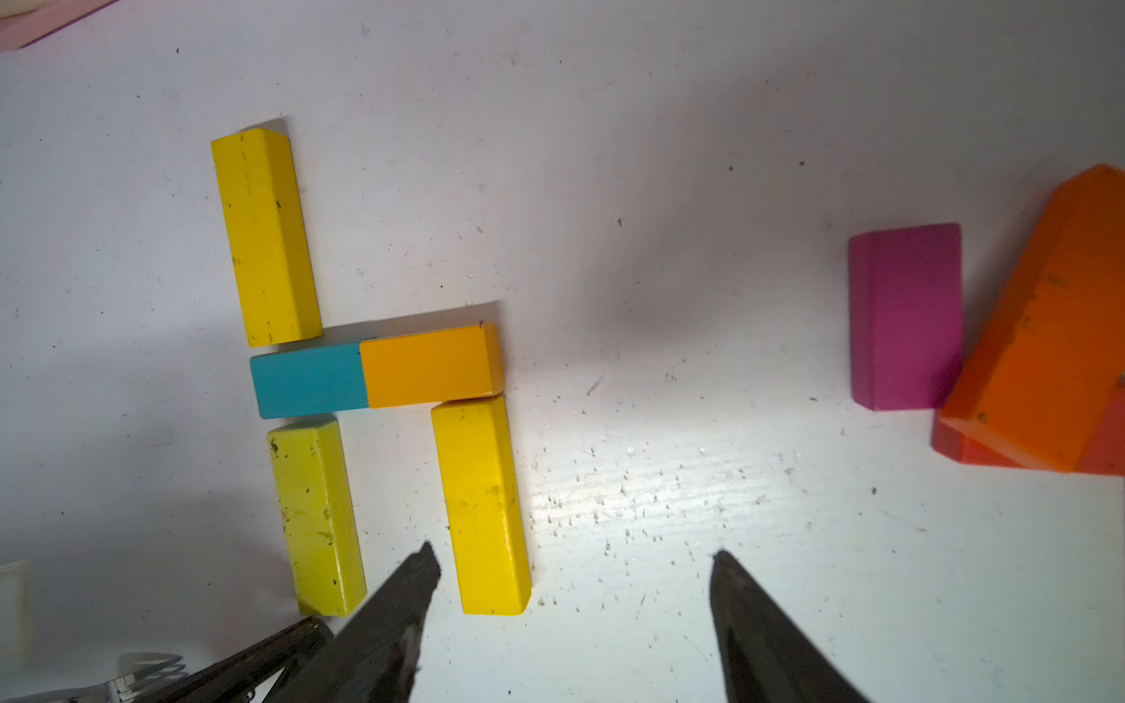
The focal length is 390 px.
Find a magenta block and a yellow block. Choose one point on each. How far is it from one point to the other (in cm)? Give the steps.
Magenta block: pixel (905, 316), depth ≈ 13.7 cm
Yellow block: pixel (486, 504), depth ≈ 17.1 cm
Difference in the image plane ≈ 16.9 cm
Depth difference = 17.1 − 13.7 = 3.4 cm
Straight-line distance = √(difference in the image plane² + depth difference²) = √(16.9² + 3.4²) = 17.2 cm
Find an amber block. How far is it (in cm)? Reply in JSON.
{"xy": [432, 365], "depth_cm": 16.9}
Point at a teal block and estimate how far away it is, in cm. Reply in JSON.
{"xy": [310, 381], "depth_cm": 18.0}
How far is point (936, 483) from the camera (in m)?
0.153
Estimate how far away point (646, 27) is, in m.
0.154
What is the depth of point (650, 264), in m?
0.163
